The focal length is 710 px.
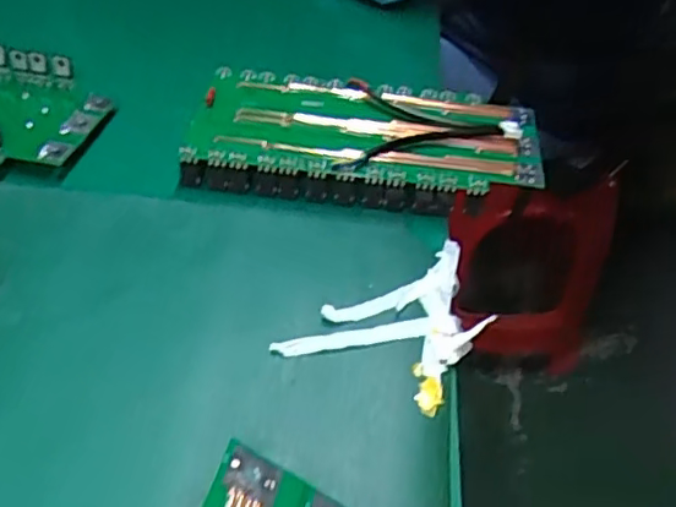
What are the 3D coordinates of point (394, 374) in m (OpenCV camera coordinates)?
(0.035, 0.075, 0.443)

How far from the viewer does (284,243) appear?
0.533 m

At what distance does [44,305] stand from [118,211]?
9.9cm

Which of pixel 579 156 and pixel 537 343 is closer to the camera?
pixel 579 156

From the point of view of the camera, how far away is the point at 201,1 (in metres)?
1.096

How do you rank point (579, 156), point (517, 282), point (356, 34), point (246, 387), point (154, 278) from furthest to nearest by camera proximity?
point (517, 282) → point (579, 156) → point (356, 34) → point (154, 278) → point (246, 387)

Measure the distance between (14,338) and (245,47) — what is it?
79.4 centimetres

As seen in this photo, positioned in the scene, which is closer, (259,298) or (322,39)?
(259,298)

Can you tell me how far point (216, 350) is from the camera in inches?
17.70

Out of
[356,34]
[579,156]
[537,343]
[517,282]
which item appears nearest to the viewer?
[356,34]

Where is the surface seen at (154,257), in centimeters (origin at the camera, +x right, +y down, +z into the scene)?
(-12.9, 0.3, 50.3)

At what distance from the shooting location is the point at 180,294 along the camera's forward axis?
479mm

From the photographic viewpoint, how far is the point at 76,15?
1.153 metres

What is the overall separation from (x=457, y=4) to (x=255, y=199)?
0.574m

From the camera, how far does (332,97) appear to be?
61.9 cm

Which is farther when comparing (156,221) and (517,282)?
(517,282)

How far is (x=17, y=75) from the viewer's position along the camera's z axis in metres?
0.638

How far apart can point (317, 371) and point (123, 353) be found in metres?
0.121

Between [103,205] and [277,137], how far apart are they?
143mm

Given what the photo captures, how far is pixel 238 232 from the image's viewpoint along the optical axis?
536 mm

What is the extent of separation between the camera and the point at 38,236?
1.656 ft

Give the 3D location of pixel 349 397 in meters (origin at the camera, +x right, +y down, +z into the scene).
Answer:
(0.007, 0.086, 0.428)

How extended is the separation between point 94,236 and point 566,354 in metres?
1.057
